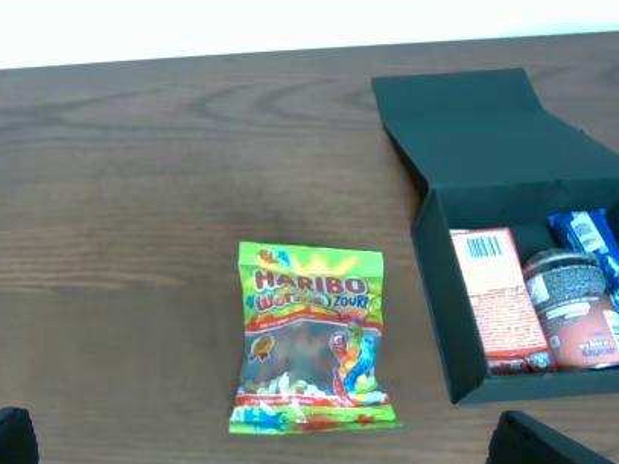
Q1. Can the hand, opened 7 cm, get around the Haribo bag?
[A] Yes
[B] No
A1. B

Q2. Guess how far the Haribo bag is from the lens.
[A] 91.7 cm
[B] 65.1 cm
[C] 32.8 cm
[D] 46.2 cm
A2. D

